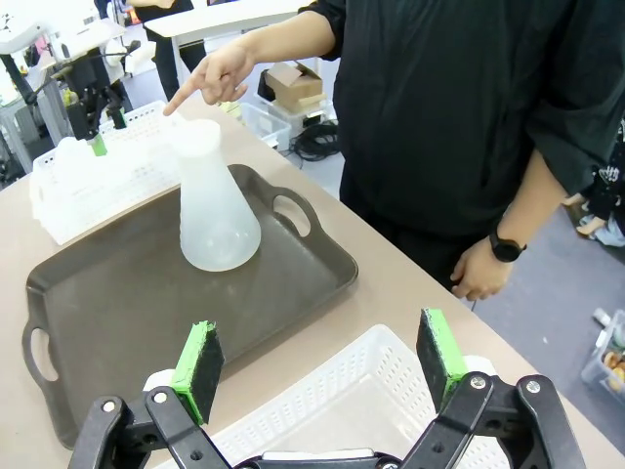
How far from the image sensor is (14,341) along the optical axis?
1.141 ft

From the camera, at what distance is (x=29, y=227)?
0.494 meters

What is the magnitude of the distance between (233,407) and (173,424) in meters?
0.271

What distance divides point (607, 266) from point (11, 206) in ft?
7.849

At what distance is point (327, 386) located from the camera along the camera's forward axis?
11.75 inches

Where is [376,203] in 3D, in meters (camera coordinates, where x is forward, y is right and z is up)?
(0.584, 0.105, 0.066)

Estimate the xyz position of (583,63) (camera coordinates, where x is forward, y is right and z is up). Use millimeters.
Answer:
(265, 293, 195)

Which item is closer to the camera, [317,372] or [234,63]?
[317,372]

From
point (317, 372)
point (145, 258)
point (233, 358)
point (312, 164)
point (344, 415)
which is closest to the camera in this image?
point (317, 372)

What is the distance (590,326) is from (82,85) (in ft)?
6.173

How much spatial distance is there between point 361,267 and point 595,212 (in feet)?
6.158

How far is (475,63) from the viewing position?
1.111 feet

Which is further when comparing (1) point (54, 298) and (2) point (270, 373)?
(1) point (54, 298)

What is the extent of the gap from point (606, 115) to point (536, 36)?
0.395 feet

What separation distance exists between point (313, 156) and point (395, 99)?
5.350 ft

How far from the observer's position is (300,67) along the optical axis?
2145mm

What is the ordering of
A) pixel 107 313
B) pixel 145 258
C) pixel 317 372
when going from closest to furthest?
pixel 317 372 → pixel 107 313 → pixel 145 258

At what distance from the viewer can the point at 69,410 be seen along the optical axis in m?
0.294

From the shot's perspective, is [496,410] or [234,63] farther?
[234,63]

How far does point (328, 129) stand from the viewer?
2153 millimetres

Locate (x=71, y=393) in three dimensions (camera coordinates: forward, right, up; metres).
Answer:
(0.310, -0.275, -0.171)

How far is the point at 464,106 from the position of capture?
0.378 m

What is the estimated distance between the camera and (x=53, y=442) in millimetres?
270
